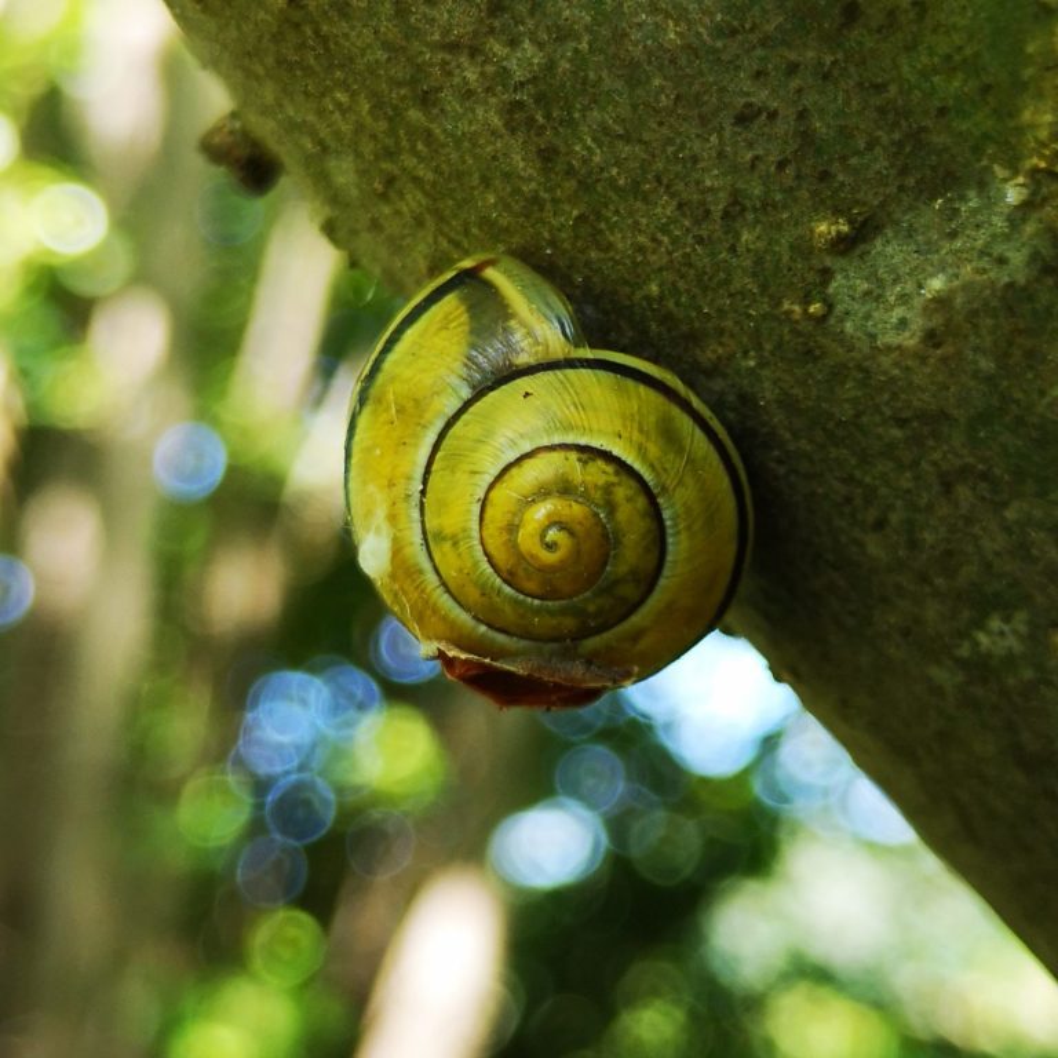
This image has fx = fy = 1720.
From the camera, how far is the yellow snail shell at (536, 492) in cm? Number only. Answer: 8.2
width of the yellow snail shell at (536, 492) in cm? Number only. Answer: 2.1
